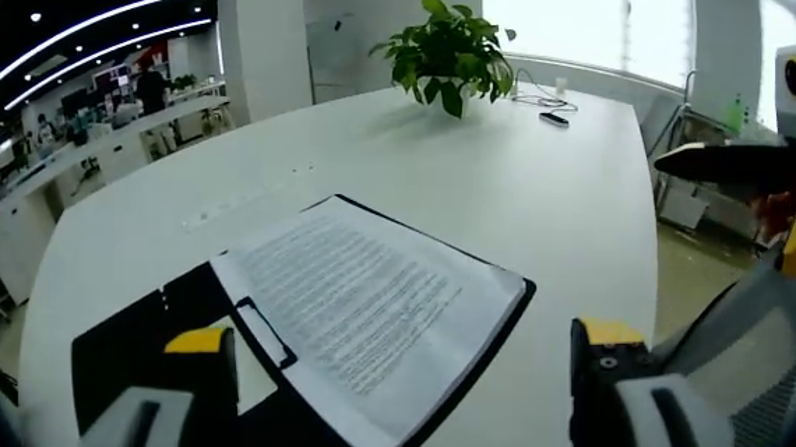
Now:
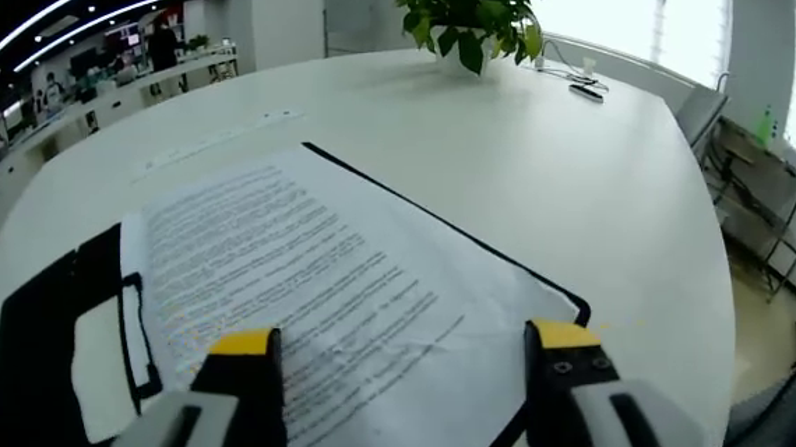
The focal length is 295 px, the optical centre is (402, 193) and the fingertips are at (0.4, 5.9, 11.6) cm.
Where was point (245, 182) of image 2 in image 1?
[309, 229]
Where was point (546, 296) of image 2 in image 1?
[512, 282]
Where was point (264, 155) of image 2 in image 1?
[311, 207]
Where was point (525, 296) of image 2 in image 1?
[498, 282]
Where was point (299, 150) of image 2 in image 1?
[335, 201]
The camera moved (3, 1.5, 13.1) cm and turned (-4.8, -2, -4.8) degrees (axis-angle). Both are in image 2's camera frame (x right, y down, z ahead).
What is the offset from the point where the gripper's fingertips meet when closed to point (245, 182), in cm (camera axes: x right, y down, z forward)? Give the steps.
Match in image 1: (309, 229)
Lens distortion: too large to triangulate
Estimated depth ≈ 23.1 cm
Right of the camera ≈ -13.8 cm
Down from the camera ≈ -1.0 cm
From the fingertips = (right, down, depth) − fingertips = (-13.8, -1.0, 23.1) − (0.4, 5.9, 11.6) = (-14.2, -6.9, 11.5) cm
Would the fingertips close on that exact spot? no
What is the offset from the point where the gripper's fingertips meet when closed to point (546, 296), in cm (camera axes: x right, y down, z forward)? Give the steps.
Match in image 1: (512, 282)
Lens distortion: too large to triangulate
Estimated depth ≈ 13.4 cm
Right of the camera ≈ 7.5 cm
Down from the camera ≈ 5.4 cm
From the fingertips = (right, down, depth) − fingertips = (7.5, 5.4, 13.4) − (0.4, 5.9, 11.6) = (7.1, -0.5, 1.8) cm
Would the fingertips close on that exact spot? no
